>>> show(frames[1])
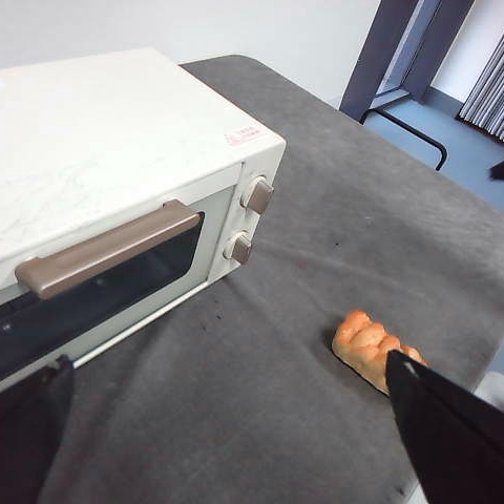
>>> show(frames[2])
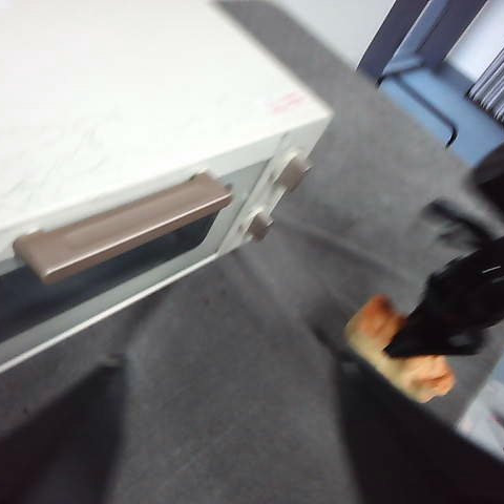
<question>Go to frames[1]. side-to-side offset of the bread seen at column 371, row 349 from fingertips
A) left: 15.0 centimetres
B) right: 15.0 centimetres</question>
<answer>B</answer>
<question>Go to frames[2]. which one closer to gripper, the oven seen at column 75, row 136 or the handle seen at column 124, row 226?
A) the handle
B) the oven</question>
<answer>A</answer>
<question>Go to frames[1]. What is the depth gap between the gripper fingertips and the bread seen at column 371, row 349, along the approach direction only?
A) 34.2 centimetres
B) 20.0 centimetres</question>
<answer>A</answer>
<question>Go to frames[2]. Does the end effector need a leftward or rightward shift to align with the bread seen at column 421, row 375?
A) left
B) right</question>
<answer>B</answer>
